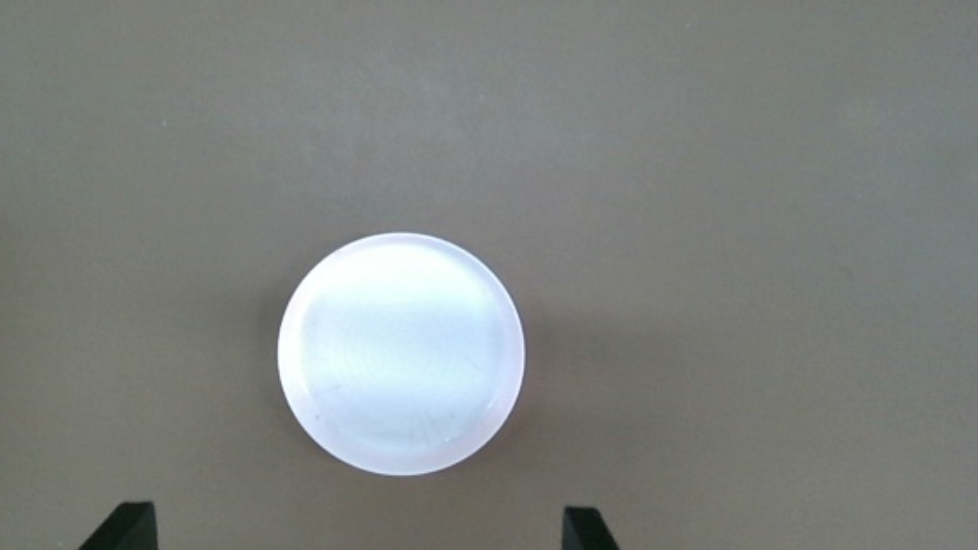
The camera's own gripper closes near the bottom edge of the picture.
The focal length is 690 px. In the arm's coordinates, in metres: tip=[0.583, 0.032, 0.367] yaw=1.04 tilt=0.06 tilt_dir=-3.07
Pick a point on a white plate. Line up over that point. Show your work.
White plate: pixel (401, 331)
Spot straight below the gripper: (409, 320)
Offset right in the picture ≈ -0.006 m
Offset up in the picture ≈ -0.009 m
Picture right, in the arm's axes = (cos(yaw), sin(yaw)) = (cos(1.04), sin(1.04)) = (0.506, 0.862)
Picture up, in the arm's axes = (-sin(yaw), cos(yaw)) = (-0.862, 0.506)
Move = offset right · picture right + offset up · picture up = -0.006 · (0.506, 0.862) + (-0.009) · (-0.862, 0.506) = (0.005, -0.010) m
Goal = tip + move = (0.583, 0.032) + (0.005, -0.010) = (0.588, 0.022) m
Distance to move = √(0.005² + (-0.010)²) = 0.011 m
Lined up already (within 0.02 m)? 0.011 < 0.02, so yes
